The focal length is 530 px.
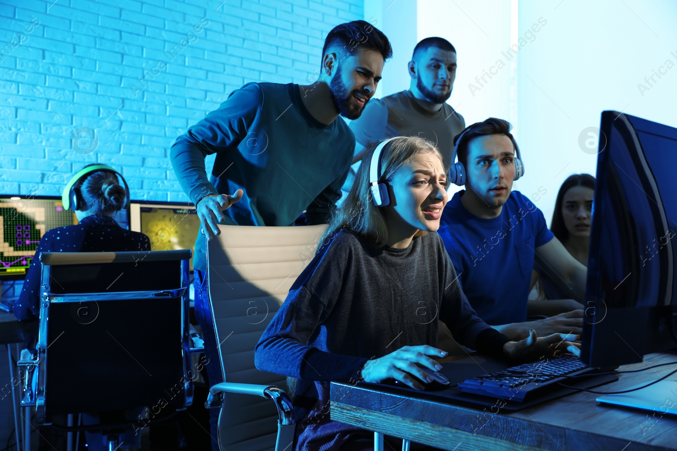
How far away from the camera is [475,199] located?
5.48ft

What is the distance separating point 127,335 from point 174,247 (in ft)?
3.44

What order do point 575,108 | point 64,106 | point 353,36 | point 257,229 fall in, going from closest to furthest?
point 257,229
point 353,36
point 64,106
point 575,108

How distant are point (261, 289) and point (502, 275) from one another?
0.73m

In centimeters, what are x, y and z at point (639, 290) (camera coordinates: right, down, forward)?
(39, 8, 69)

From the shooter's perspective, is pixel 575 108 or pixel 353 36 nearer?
pixel 353 36

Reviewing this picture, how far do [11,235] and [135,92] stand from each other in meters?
1.04

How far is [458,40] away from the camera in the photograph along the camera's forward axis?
11.9ft

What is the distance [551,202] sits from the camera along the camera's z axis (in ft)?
11.1

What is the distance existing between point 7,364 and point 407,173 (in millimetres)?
2377

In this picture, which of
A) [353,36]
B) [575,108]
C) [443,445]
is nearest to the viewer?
[443,445]

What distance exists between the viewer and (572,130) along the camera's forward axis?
3.19 metres

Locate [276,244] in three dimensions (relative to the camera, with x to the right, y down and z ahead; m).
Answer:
(-0.18, 0.05, 1.50)

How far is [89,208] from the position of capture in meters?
2.22

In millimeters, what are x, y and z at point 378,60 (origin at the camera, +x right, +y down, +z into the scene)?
(147, -615, 1954)

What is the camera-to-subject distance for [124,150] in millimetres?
2889

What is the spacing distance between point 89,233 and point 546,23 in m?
2.96

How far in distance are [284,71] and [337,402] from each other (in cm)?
309

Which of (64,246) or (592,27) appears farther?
(592,27)

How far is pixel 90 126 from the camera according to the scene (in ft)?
9.04

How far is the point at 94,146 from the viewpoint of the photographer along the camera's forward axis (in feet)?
9.07

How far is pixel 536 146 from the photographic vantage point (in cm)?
340

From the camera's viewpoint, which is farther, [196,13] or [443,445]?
[196,13]
